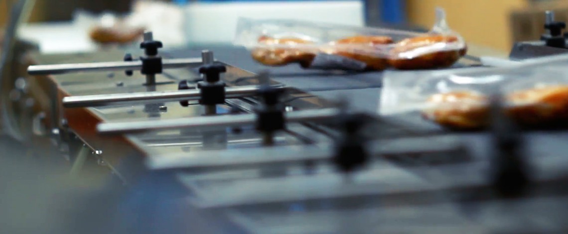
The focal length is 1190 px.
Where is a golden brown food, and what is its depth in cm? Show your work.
Pixel: (426, 58)
Opposite edges: (390, 56), (466, 50)
Size in pixels = √((466 - 390)² + (56 - 50)²) = 76 px
Physical size ≈ 9.3 cm
Depth = focal length × physical size / size in pixels = 1190 × 9.3 / 76 = 145.6 cm
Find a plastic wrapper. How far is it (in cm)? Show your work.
Pixel: (349, 46)
Opposite edges: (235, 41), (465, 49)
Size in pixels = √((465 - 235)² + (49 - 41)²) = 230 px
Physical size ≈ 29.5 cm
Depth = focal length × physical size / size in pixels = 1190 × 29.5 / 230 = 152.6 cm
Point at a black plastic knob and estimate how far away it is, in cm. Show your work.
Pixel: (507, 155)
Opposite edges: (497, 98), (513, 196)
Size in pixels = √((513 - 497)² + (196 - 98)²) = 99 px
Physical size ≈ 7.6 cm
Depth = focal length × physical size / size in pixels = 1190 × 7.6 / 99 = 91.4 cm
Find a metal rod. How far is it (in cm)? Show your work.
Pixel: (294, 153)
Opposite edges: (146, 162), (460, 142)
Size in pixels = √((460 - 146)² + (162 - 142)²) = 315 px
Physical size ≈ 27.2 cm
Depth = focal length × physical size / size in pixels = 1190 × 27.2 / 315 = 102.8 cm
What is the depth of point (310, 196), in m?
0.940
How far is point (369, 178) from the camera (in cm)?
97.7
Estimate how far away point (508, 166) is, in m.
0.907
